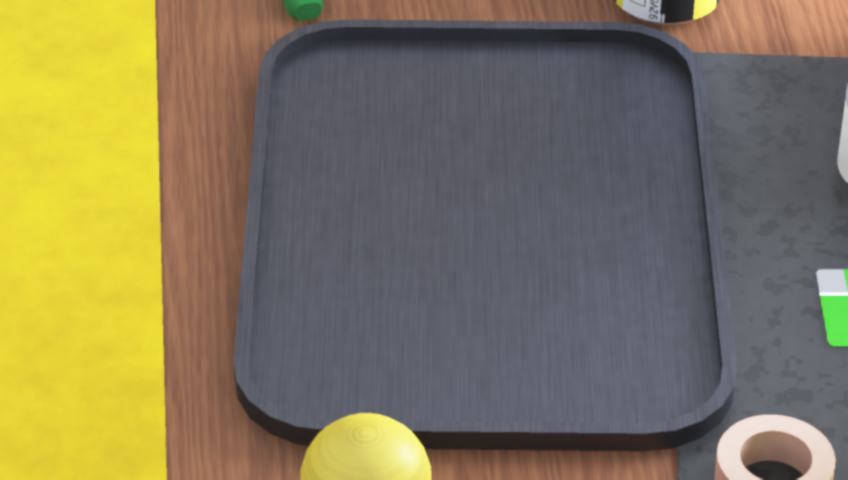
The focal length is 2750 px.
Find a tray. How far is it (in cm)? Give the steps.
Location: (485, 237)
Opposite edges: (245, 232), (722, 237)
Apparent span = √((722 − 245)² + (237 − 232)²) = 477 px
True span ≈ 23.1 cm
Distance from the camera = focal length × true span / apparent span = 2750 × 23.1 / 477 = 133.2 cm
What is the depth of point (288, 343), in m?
1.289
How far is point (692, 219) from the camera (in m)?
1.357
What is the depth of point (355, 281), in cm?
132.2
